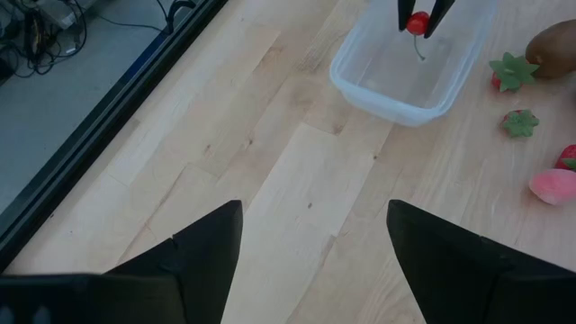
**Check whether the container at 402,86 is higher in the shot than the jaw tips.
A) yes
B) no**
A

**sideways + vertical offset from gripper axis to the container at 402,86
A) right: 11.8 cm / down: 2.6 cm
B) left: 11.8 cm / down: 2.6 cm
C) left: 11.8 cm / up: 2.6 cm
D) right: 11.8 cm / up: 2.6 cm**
D

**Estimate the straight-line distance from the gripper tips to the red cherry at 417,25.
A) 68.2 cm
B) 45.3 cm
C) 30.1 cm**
C

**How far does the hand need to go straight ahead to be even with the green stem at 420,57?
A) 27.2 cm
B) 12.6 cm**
A

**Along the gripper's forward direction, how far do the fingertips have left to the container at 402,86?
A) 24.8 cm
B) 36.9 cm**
A

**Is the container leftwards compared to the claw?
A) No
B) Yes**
A

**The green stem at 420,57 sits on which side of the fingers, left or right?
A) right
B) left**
A

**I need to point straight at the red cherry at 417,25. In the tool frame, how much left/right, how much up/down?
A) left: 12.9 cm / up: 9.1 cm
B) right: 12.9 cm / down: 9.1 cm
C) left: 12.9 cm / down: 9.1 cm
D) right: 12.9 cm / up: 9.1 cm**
D

